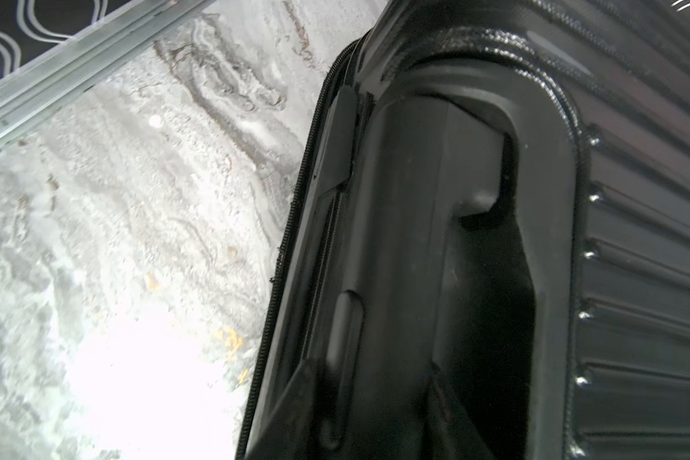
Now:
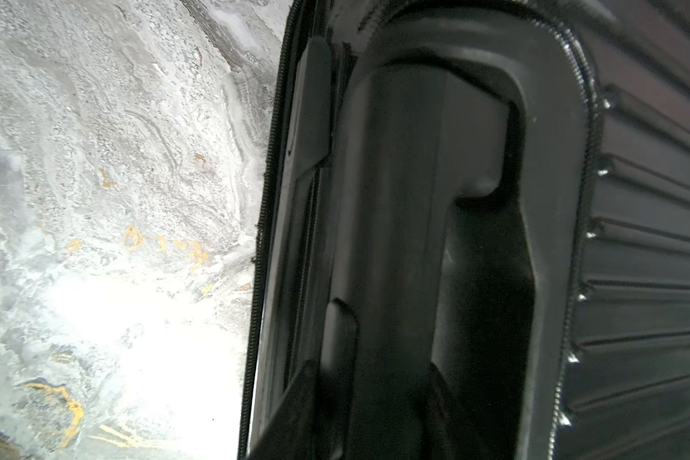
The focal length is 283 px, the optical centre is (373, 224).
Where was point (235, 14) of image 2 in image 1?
[257, 122]
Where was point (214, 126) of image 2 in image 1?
[244, 219]
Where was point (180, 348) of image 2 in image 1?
[219, 439]
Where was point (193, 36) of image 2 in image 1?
[224, 145]
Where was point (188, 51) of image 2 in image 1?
[220, 158]
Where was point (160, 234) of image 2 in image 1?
[199, 326]
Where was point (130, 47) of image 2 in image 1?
[172, 164]
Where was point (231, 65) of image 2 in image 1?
[256, 164]
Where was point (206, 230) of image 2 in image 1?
[240, 316]
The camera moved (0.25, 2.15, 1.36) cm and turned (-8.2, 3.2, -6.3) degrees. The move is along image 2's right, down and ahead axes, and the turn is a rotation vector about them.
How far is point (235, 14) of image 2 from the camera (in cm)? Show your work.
Same point in image 1: (257, 122)
Lens distortion: small, but non-square pixels can throw off triangulation
Depth ≈ 23.5 cm
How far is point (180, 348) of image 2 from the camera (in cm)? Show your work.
Same point in image 1: (219, 439)
Lens distortion: small, but non-square pixels can throw off triangulation
Depth ≈ 23.1 cm
